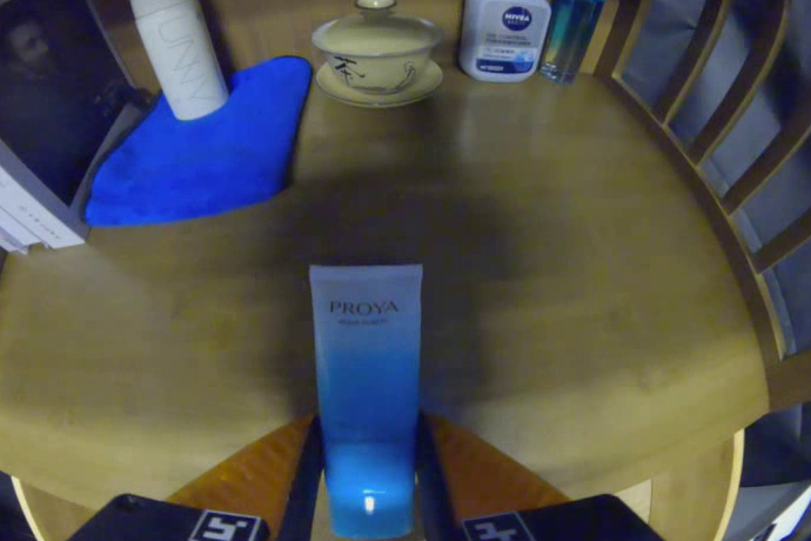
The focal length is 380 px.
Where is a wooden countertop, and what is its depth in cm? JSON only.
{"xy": [580, 288], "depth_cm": 16.6}
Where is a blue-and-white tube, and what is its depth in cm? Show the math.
Location: (366, 376)
Edges: (317, 402), (420, 402)
Size in the image = 420 - 317 = 103 px
True size ≈ 3.3 cm
Distance = focal length · true size / size in the image = 380 · 3.3 / 103 = 12.2 cm
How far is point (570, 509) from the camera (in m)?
0.06
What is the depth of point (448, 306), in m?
0.17
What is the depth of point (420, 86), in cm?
22.2
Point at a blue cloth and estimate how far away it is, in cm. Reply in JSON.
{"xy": [203, 153], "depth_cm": 19.6}
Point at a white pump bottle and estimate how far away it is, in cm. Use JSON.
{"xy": [179, 37], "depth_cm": 16.7}
